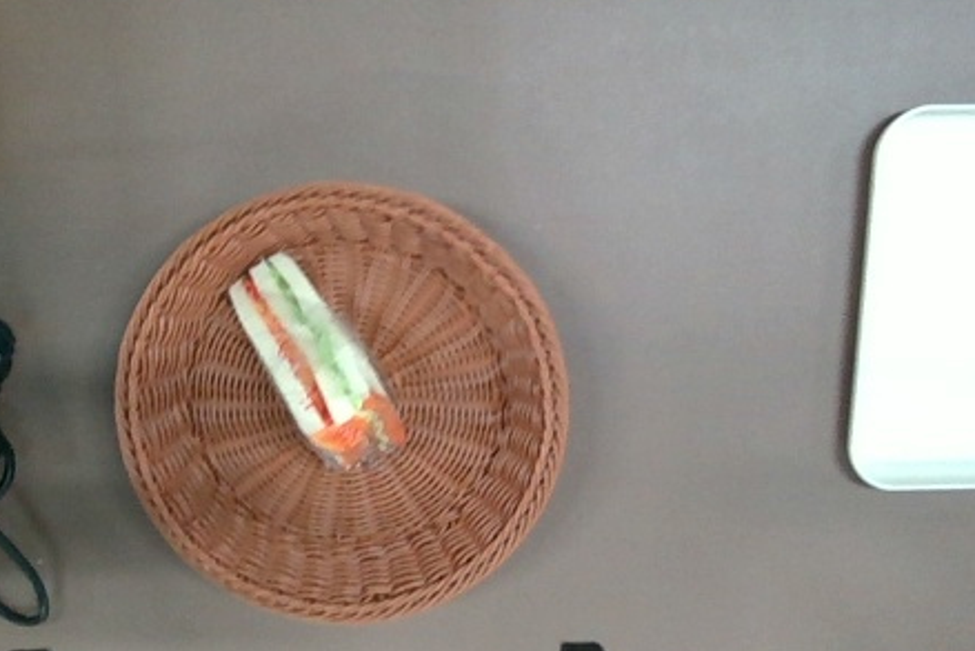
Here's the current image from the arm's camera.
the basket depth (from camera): 0.601 m
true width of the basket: 0.294 m
